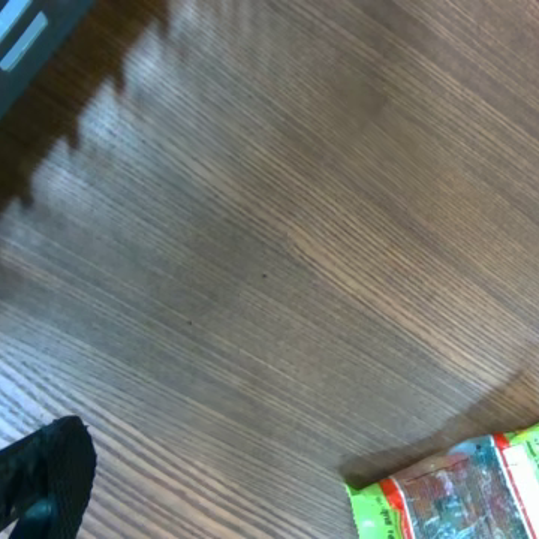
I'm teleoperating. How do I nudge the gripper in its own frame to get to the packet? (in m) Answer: 0.088 right, 0.156 down and 0.118 forward
